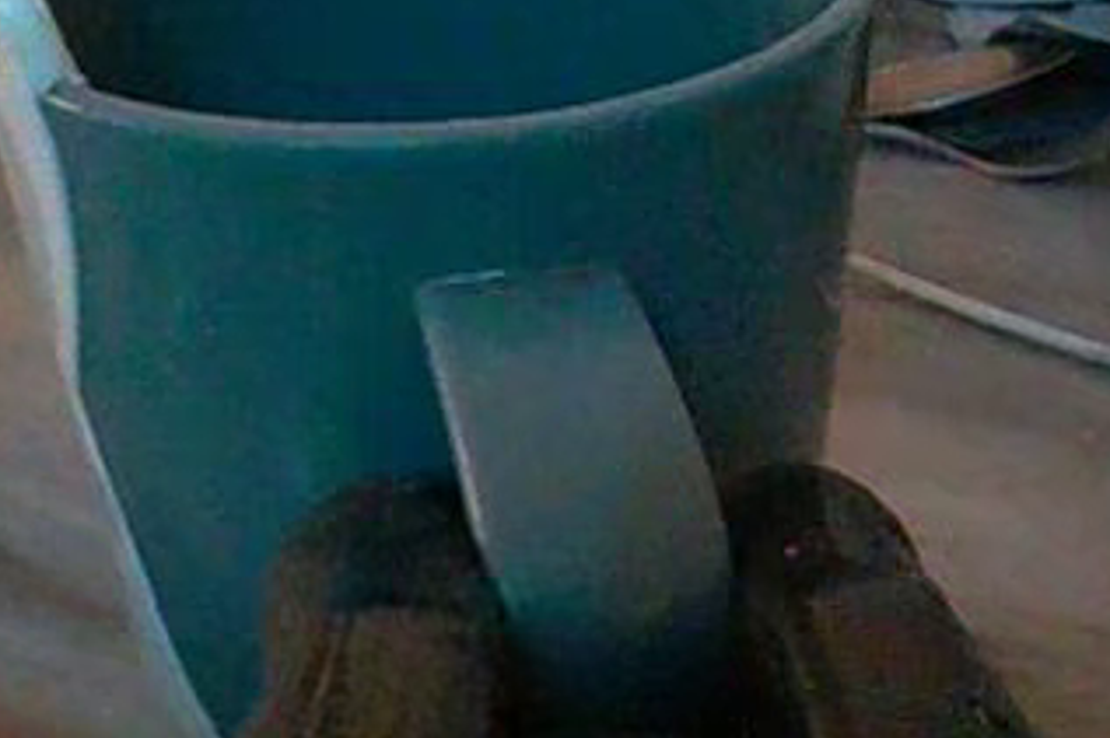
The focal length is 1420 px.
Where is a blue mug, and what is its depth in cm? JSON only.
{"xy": [421, 169], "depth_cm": 8.8}
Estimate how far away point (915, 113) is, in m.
0.352
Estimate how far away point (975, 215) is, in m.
0.316
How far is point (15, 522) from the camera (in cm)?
22.1
